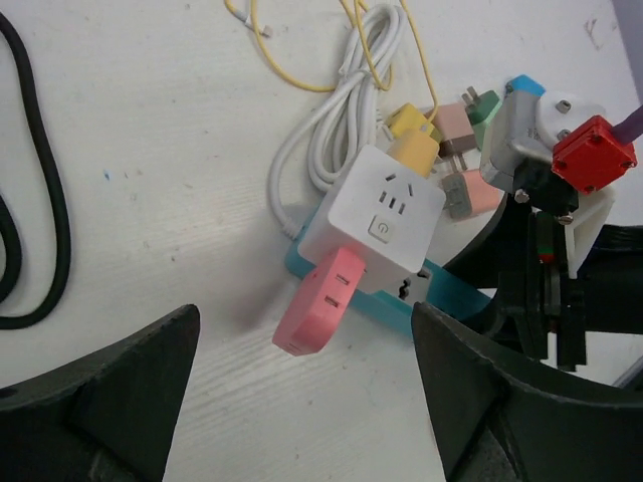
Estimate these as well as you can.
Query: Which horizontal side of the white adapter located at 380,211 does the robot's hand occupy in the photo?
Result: Left
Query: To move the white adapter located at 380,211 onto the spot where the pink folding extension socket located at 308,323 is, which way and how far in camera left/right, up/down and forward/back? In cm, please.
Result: Left 3.7 cm, down 5.5 cm, back 2.4 cm
